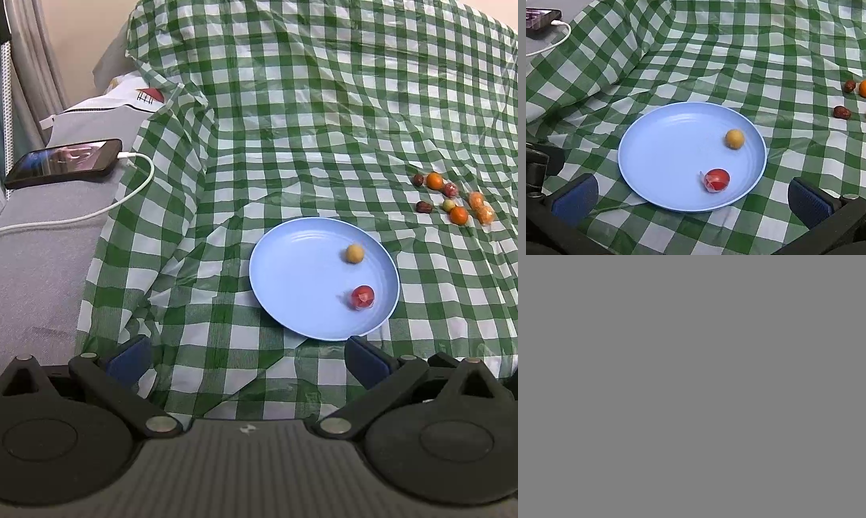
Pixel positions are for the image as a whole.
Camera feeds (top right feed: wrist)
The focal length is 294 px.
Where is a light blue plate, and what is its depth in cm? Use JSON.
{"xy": [665, 152], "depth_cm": 41.1}
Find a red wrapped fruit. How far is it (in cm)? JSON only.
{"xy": [716, 179], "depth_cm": 34.4}
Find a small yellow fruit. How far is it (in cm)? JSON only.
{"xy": [734, 139], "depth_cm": 40.6}
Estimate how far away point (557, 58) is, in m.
0.428
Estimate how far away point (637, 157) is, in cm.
39.8
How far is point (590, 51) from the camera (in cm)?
48.5
